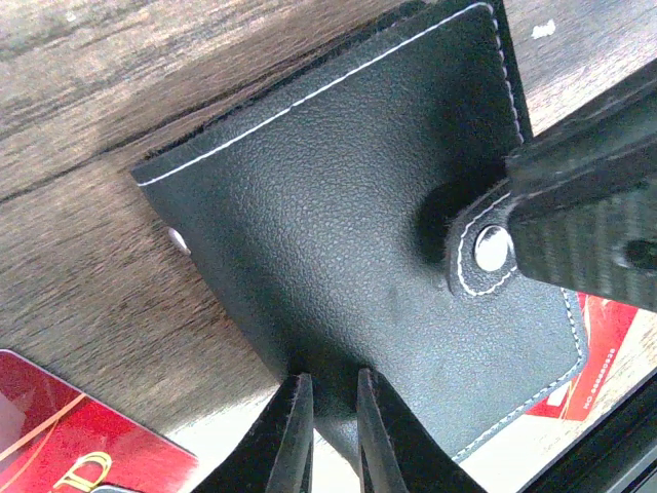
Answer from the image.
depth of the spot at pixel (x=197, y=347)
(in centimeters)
9.3
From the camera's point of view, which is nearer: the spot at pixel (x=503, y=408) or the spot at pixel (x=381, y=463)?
spot at pixel (x=381, y=463)
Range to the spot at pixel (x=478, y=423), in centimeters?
11.0
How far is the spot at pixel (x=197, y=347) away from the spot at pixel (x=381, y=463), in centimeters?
5.1
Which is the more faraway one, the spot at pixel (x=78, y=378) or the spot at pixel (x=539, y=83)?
spot at pixel (x=539, y=83)
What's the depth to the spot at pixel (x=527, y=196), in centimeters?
6.8
